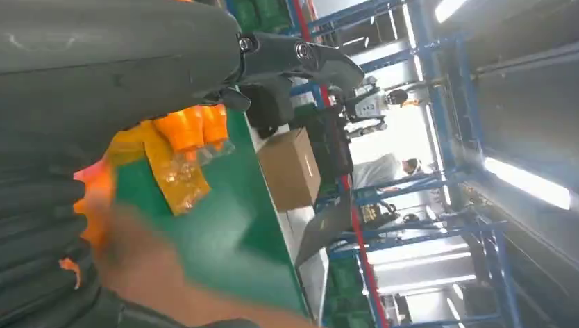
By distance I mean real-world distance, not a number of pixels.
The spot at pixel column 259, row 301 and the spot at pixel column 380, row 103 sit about 2264 millimeters from each other.
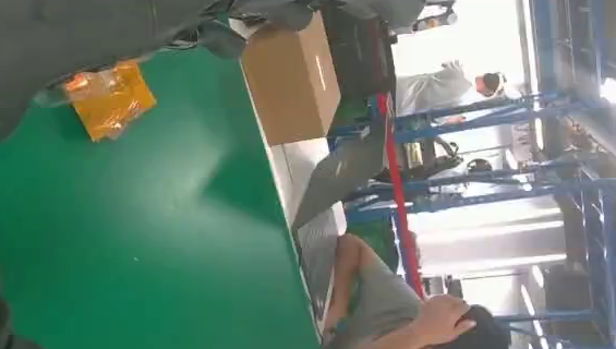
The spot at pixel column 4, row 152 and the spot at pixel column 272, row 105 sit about 536 millimeters from each other.
